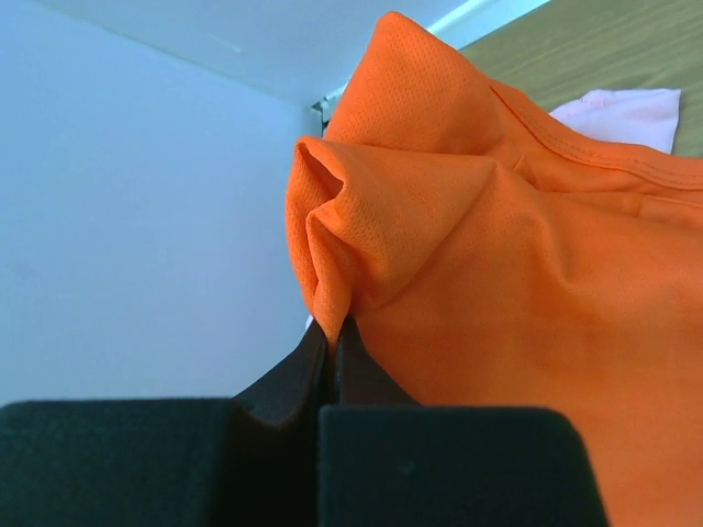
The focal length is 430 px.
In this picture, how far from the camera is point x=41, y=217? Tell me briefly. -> 303 millimeters, roughly.
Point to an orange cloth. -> x=516, y=264
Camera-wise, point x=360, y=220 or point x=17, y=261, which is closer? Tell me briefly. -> Point x=360, y=220.
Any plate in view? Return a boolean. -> false
